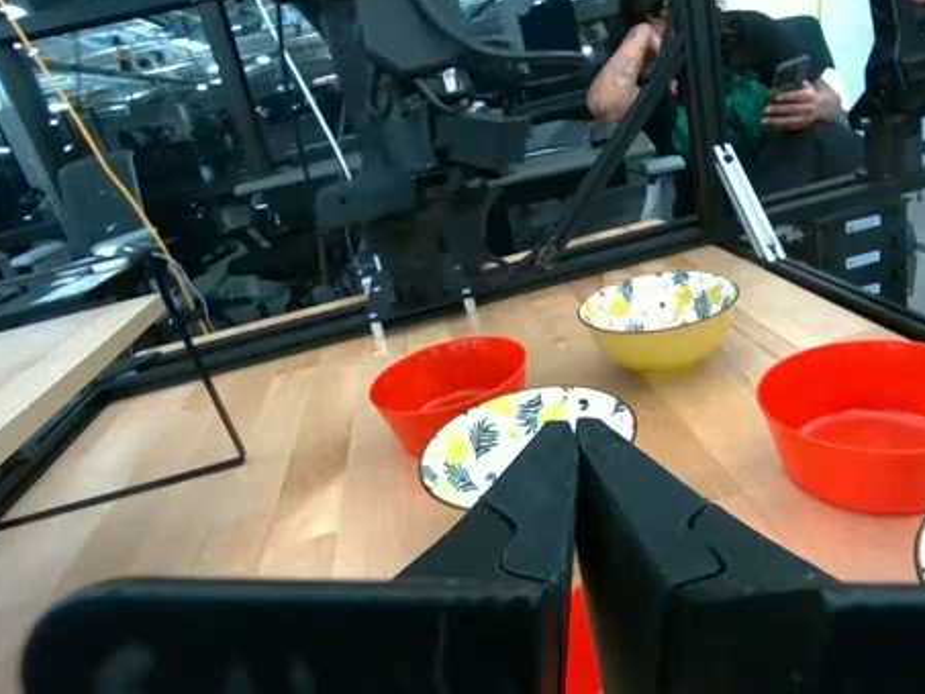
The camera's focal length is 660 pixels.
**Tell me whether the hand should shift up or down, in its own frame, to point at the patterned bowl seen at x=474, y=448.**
down

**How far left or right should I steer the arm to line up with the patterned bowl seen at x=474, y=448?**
3.5 centimetres left

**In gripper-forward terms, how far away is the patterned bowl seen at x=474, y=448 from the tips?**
25.6 centimetres

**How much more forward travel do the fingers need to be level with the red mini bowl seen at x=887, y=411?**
25.9 centimetres

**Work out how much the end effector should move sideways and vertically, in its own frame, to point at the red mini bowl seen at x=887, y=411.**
21.3 centimetres right / 12.3 centimetres down

